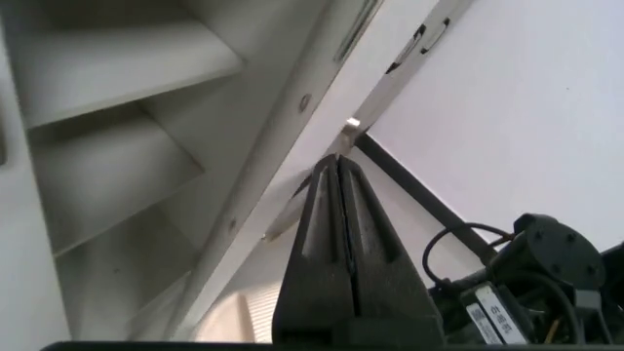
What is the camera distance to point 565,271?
0.779ft

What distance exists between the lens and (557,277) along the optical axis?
235 millimetres

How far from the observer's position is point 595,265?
0.795 ft

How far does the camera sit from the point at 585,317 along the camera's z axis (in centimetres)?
22.8

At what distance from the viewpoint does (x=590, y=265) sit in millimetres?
242

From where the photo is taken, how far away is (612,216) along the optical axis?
0.855m
